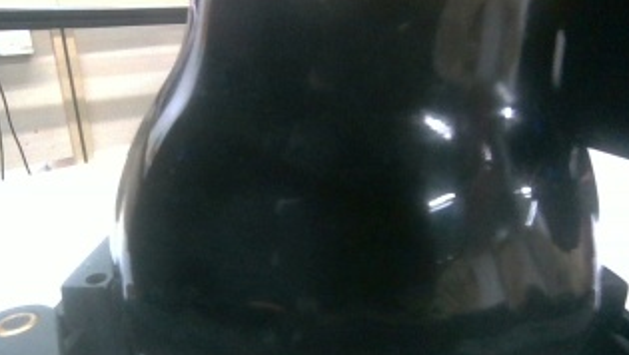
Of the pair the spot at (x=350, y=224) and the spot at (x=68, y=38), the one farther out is the spot at (x=68, y=38).
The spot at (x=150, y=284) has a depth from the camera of 6.5 cm.
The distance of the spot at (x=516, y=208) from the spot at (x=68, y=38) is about 147.8 cm.
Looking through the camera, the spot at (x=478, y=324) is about 6.3 cm away.
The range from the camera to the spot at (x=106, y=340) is 7.0 cm.
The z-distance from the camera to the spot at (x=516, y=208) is 6.6 cm.
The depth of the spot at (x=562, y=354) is 6.8 cm.
